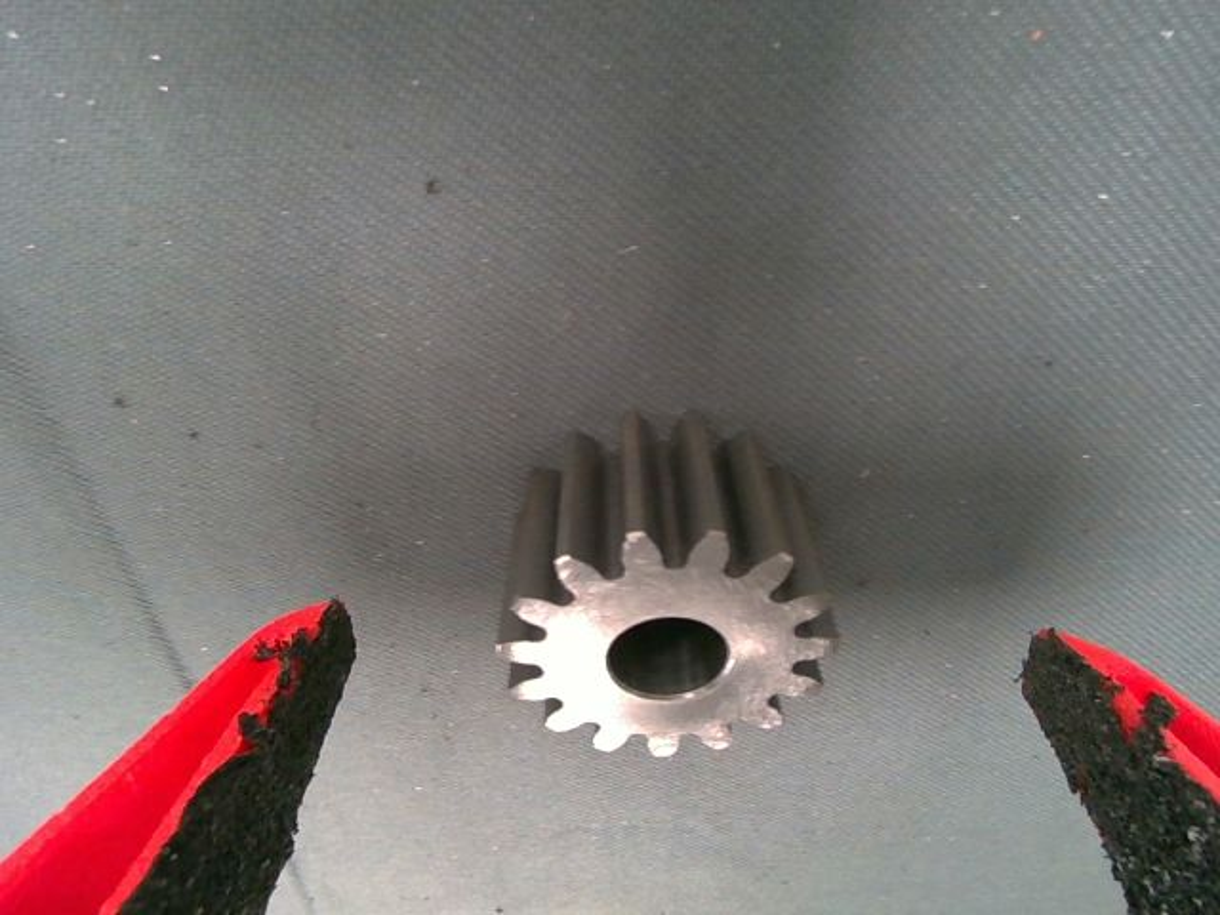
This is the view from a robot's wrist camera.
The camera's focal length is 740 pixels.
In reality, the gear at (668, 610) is 3.8 centimetres wide.
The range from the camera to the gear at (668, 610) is 8.4 centimetres.
